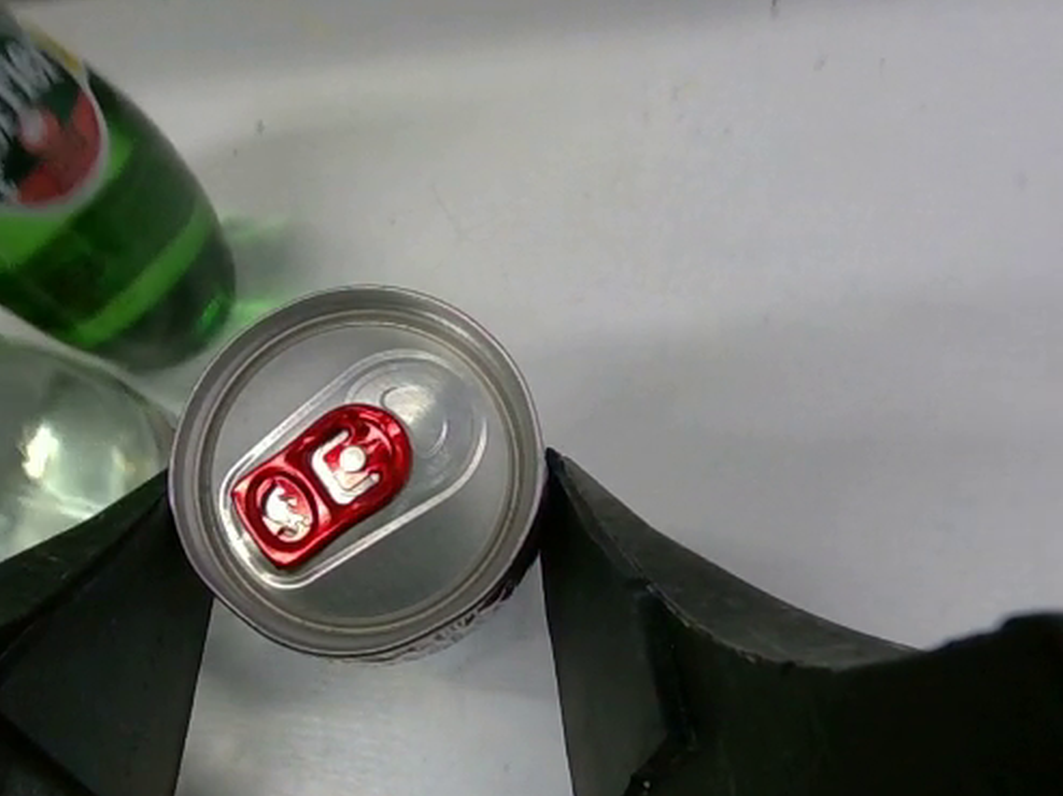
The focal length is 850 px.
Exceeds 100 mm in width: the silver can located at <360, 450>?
No.
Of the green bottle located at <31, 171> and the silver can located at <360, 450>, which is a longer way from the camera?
The green bottle.
